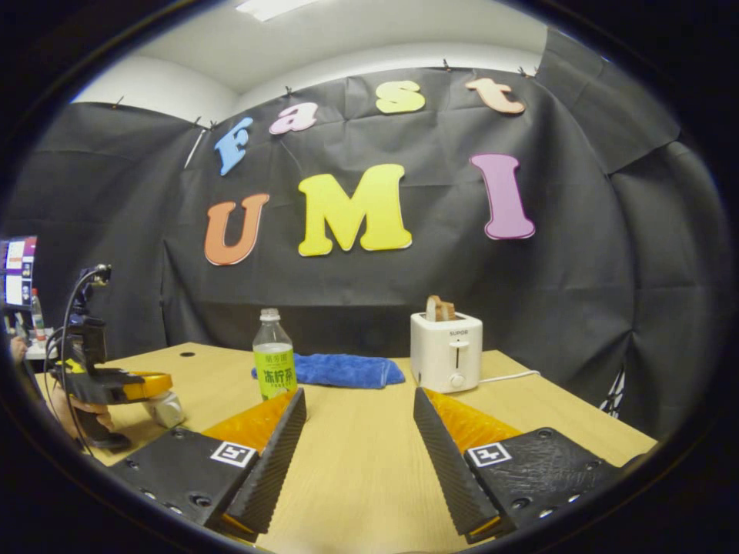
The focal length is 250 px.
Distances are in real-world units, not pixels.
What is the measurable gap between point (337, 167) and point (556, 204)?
0.73 metres

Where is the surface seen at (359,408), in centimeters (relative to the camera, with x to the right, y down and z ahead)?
(-1.8, 27.2, 39.5)

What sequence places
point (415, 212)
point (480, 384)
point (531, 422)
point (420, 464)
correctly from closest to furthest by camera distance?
point (420, 464) → point (531, 422) → point (480, 384) → point (415, 212)

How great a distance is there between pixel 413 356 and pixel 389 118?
925mm

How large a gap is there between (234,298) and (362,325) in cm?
50.6

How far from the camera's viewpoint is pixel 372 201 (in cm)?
73.1

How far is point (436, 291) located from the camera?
657 mm

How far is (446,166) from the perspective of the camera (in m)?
0.67

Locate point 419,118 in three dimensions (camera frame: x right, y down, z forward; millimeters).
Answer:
(187, -668, 727)

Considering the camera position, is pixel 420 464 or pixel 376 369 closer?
pixel 420 464

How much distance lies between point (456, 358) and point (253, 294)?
701 millimetres

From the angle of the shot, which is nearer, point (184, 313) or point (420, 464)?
point (420, 464)

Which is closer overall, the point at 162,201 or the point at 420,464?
the point at 420,464

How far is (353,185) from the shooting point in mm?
759

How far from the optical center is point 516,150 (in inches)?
23.09

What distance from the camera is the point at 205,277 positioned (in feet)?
2.91

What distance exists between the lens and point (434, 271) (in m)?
0.66

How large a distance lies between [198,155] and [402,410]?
1.66 meters

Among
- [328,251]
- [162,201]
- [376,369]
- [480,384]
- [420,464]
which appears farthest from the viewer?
[162,201]

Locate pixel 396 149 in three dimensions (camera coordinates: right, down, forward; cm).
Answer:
(9.2, -48.8, 73.6)

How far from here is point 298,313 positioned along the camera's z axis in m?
0.76

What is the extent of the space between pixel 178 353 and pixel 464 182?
1163 mm

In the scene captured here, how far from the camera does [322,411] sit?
383mm
